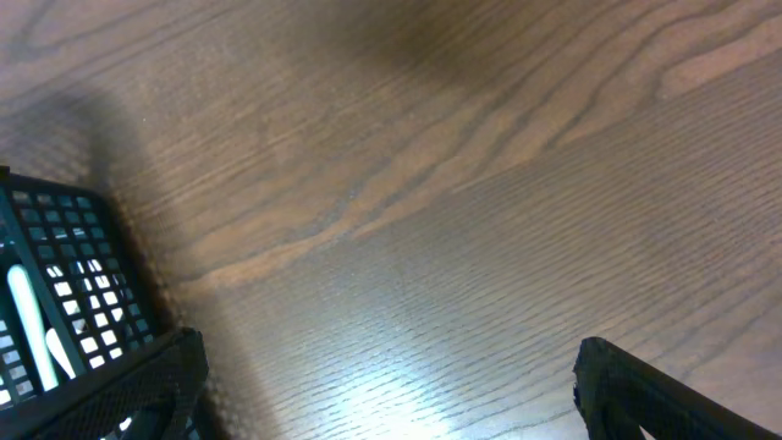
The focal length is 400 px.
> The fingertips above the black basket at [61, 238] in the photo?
No.
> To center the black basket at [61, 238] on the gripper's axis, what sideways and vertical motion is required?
Shift 20.2 cm to the left and 4.1 cm down.
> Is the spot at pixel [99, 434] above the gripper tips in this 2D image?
No.
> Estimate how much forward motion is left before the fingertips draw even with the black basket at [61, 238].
14.1 cm more.
